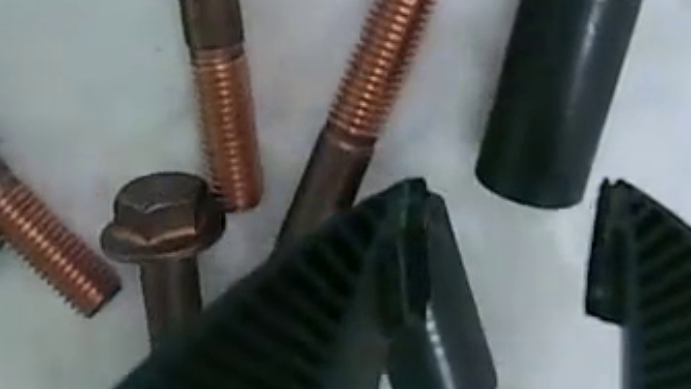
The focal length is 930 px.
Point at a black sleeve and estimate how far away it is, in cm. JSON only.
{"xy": [559, 83], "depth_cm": 14.0}
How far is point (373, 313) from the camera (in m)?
0.119
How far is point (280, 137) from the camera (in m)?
0.165
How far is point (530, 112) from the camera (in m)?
0.142
